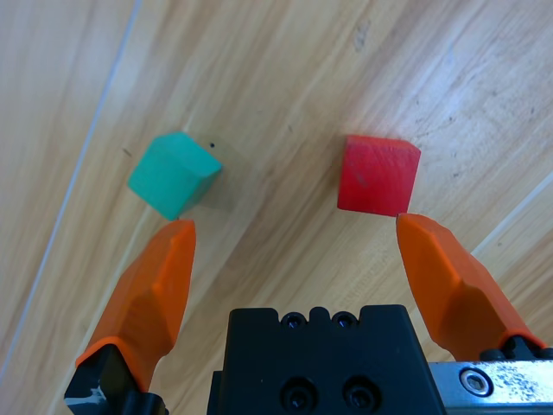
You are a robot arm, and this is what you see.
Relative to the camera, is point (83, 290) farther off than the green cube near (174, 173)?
Yep

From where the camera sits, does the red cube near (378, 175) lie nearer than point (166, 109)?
Yep

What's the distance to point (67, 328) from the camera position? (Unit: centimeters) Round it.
About 34 centimeters

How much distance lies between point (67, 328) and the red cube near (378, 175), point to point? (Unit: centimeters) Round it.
About 33 centimeters

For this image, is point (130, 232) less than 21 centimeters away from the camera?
Nope

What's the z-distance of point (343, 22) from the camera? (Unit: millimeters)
About 206 millimeters

